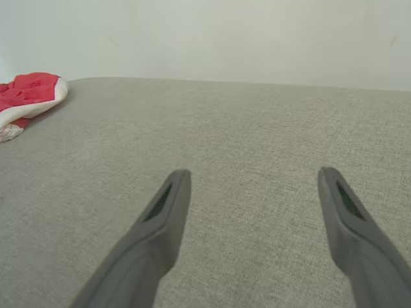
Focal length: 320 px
How far back from the lens is the surface at column 67, row 250? Tell me briefly. It's roughly 19.3 centimeters from the lens.
How far does the camera sit from the surface at column 364, row 19? Tell me briefly. That's 40.2 centimeters.
What is the distance between the camera and the surface at column 332, row 65? Tell me briefly. 46.1 centimeters.
